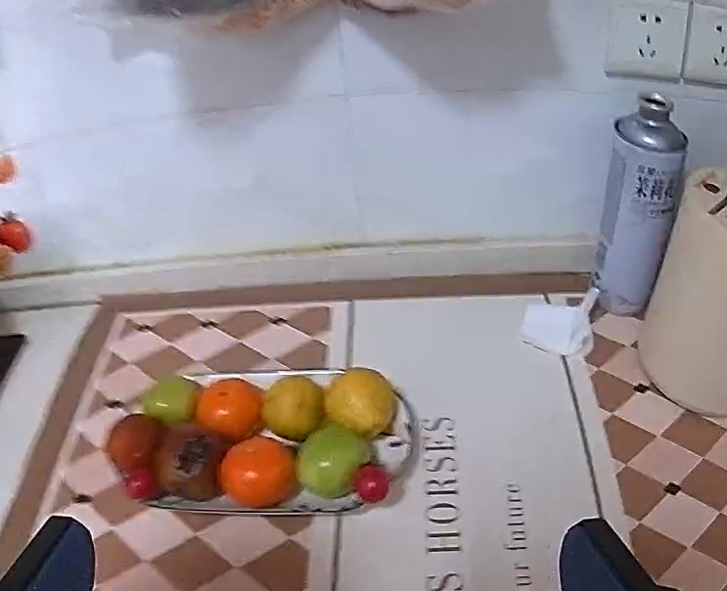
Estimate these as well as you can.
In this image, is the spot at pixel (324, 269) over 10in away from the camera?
Yes

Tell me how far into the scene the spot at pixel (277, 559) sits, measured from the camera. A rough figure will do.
Around 18in

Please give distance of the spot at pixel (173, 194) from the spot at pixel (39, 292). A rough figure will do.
Around 10in

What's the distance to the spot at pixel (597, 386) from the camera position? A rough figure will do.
Around 22in

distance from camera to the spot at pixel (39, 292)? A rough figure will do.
Around 29in

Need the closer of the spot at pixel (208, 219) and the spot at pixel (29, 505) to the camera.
The spot at pixel (29, 505)

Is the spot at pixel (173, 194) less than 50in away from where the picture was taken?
Yes

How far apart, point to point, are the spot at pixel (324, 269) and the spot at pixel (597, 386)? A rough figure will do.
Around 13in

